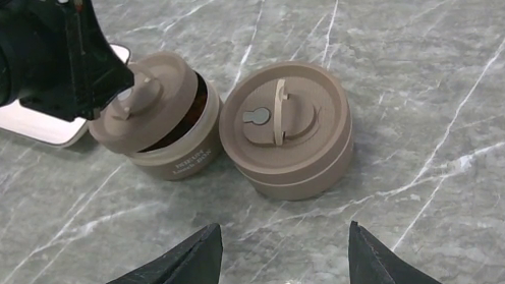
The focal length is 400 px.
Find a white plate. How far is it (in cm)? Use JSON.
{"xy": [14, 118], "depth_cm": 50.4}
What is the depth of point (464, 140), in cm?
36.8
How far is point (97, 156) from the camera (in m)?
0.469
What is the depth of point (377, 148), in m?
0.386
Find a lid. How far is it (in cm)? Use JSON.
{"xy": [141, 116], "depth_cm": 36.6}
